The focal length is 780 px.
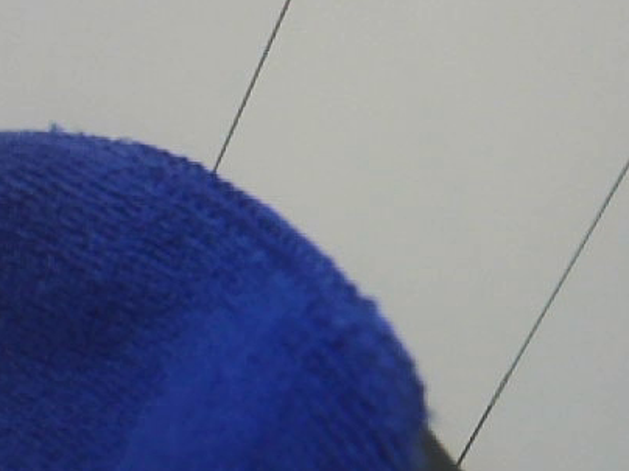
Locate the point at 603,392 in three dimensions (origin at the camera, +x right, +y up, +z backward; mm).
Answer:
(253, -138, -680)

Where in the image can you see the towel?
(80, 369)

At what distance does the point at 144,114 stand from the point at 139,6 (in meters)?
0.107

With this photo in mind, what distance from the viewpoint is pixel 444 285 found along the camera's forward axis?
0.716 m

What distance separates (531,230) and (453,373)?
0.506 feet

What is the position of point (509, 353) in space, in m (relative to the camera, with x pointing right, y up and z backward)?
(0.178, -0.108, -0.706)

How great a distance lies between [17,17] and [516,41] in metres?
0.524

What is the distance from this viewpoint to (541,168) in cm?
67.0

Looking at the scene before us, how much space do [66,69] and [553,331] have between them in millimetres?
558

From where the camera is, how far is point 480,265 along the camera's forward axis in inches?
27.62

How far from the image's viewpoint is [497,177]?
2.243 ft

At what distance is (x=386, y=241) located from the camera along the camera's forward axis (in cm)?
72.9

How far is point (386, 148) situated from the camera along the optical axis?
2.344 ft

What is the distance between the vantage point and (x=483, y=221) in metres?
0.694

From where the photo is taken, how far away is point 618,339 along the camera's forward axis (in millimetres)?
668
